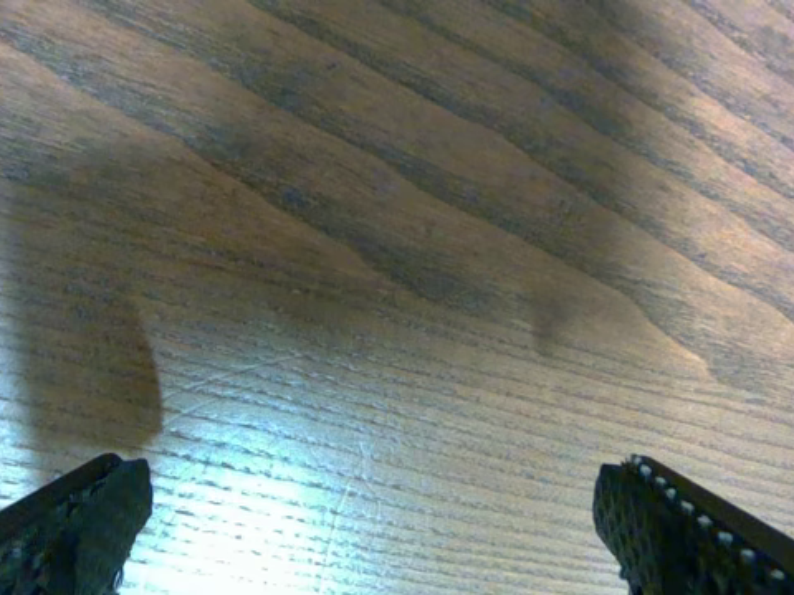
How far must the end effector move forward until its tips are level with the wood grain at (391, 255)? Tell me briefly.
3.2 cm from the fingertips.
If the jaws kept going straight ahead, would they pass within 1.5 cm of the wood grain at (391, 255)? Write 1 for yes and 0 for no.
0
